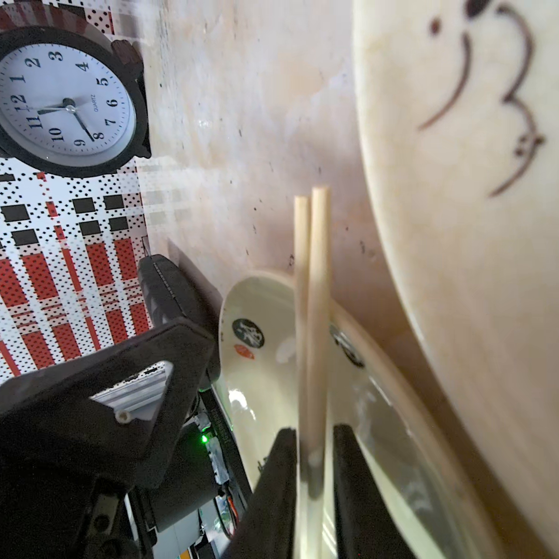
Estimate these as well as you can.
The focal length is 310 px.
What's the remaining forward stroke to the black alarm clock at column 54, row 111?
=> 0.19 meters
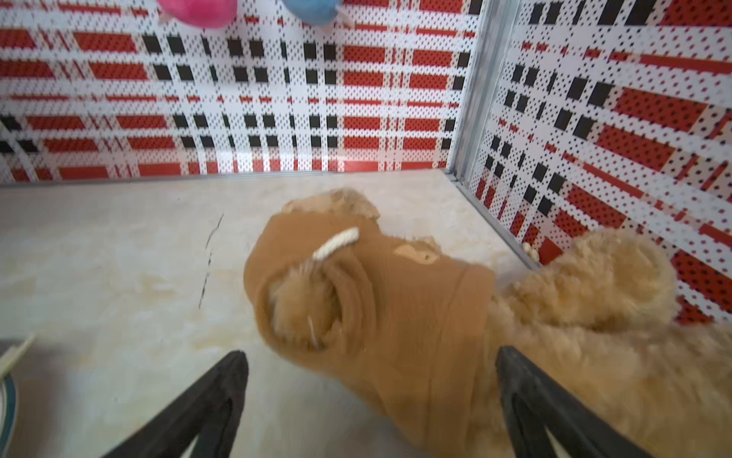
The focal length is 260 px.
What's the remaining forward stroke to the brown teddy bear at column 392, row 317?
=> 0.03 meters
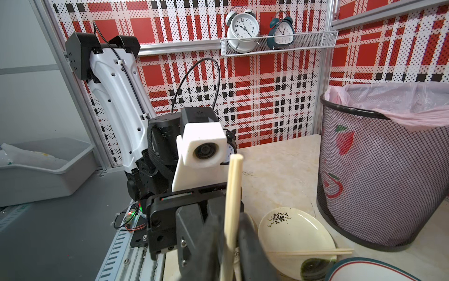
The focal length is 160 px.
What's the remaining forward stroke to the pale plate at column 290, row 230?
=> 0.18 meters
